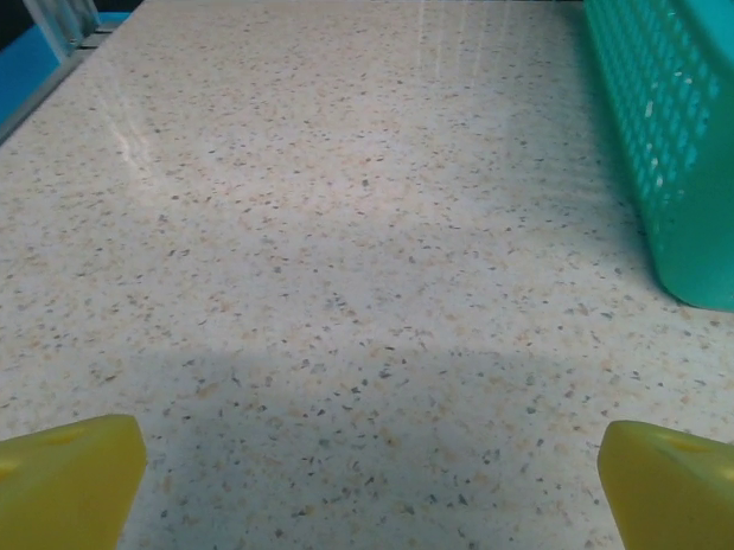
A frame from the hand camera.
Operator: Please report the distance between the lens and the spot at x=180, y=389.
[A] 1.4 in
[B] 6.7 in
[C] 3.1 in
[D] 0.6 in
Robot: B
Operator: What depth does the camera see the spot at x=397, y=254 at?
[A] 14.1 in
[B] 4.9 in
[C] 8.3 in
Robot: C
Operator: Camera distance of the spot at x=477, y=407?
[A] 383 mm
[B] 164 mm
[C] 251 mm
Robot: B
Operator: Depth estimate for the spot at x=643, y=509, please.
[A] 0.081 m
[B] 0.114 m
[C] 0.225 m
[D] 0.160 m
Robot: A
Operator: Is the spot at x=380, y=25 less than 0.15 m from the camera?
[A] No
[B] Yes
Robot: A
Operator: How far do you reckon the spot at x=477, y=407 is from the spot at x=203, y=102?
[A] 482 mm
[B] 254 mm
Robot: B
